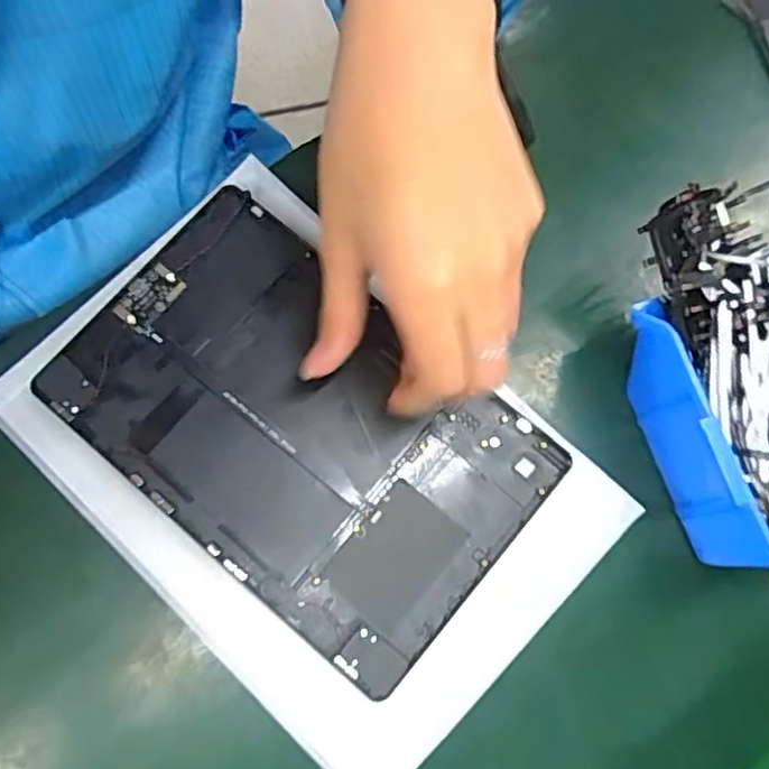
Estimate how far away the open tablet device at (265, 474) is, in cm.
33.7
